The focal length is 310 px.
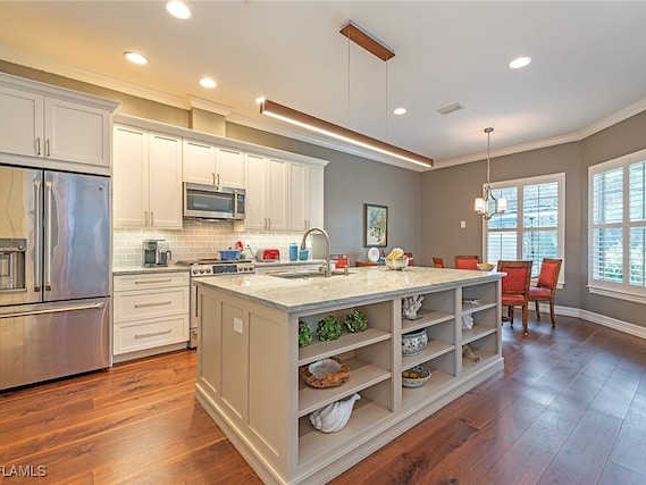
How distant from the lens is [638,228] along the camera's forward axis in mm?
3832

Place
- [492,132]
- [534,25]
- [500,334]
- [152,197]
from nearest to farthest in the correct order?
[534,25]
[500,334]
[152,197]
[492,132]

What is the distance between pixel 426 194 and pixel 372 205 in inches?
68.1

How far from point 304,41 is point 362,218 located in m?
3.54

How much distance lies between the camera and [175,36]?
2.68 m

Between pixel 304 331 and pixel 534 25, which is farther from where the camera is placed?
pixel 534 25

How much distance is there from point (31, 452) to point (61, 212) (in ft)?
5.95

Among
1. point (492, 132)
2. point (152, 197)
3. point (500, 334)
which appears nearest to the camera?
point (500, 334)

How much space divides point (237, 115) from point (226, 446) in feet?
12.6

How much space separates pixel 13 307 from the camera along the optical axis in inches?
100

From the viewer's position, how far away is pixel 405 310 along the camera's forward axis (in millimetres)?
2327

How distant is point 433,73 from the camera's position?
3.18 metres

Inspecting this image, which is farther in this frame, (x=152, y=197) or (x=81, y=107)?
(x=152, y=197)

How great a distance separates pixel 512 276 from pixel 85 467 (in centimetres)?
465

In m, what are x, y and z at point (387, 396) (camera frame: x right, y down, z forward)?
(0.41, 0.98, 1.96)

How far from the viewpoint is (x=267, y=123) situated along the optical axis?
179 inches

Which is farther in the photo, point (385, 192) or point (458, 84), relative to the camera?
point (385, 192)

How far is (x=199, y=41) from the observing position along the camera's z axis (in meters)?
2.74

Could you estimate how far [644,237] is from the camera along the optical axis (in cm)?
375

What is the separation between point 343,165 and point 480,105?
2386 mm

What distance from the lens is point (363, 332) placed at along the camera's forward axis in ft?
6.45

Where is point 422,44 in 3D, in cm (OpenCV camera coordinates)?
(88, -174, 271)

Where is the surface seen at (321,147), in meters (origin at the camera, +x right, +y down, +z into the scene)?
(-0.01, -1.62, 5.28)
